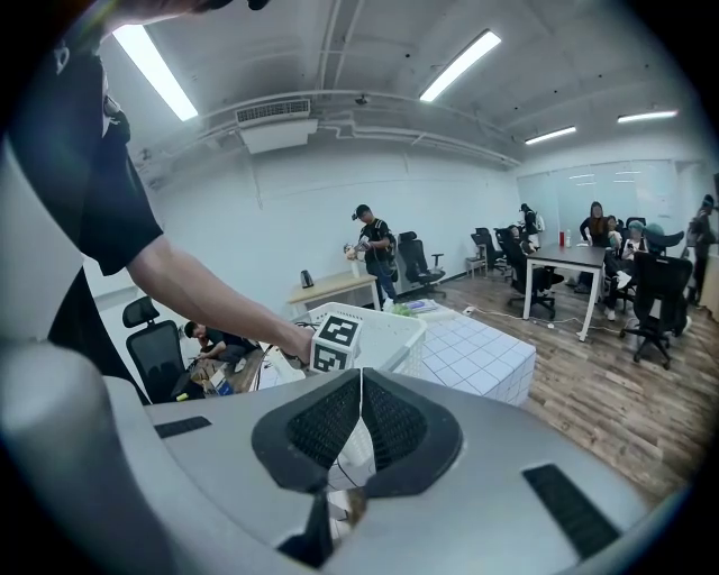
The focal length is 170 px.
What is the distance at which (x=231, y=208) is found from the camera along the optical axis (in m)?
2.071

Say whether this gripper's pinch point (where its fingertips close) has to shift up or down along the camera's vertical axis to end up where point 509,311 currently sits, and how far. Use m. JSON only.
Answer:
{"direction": "down", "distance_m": 0.278}

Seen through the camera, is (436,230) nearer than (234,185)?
No

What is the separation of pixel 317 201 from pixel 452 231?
2.751m

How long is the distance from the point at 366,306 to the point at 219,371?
7.661 feet

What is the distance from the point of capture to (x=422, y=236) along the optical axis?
308.6cm

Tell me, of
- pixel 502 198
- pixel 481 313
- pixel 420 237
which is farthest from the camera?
pixel 502 198

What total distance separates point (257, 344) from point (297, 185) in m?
2.505

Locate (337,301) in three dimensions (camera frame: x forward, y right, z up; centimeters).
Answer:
(283.2, -38.7, -25.4)

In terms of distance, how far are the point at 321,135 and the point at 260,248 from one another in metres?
2.137

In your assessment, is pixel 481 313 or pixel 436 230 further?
pixel 436 230

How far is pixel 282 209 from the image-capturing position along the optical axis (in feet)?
7.603

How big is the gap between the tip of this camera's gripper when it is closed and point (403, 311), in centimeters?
65.3

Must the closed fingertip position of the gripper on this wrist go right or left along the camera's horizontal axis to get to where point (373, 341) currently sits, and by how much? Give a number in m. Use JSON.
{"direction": "right", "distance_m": 0.042}

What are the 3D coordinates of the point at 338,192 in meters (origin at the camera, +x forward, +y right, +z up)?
(2.522, -0.352, 1.512)

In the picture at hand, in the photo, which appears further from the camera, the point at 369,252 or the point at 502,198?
the point at 502,198

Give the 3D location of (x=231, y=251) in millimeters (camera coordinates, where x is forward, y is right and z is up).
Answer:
(2181, -1937, 535)

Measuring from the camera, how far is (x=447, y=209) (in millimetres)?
3165

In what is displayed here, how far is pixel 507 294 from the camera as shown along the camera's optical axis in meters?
2.215

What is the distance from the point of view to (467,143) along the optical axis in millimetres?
2434

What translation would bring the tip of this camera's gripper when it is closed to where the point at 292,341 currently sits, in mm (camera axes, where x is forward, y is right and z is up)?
(149, -102, -36)

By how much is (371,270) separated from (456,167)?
10.884 ft

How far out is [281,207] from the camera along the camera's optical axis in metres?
2.305

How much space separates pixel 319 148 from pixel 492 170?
4.631 metres

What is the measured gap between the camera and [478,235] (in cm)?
308.8

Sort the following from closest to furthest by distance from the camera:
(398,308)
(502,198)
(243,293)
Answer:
1. (398,308)
2. (243,293)
3. (502,198)

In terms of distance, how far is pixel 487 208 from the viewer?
3.513m
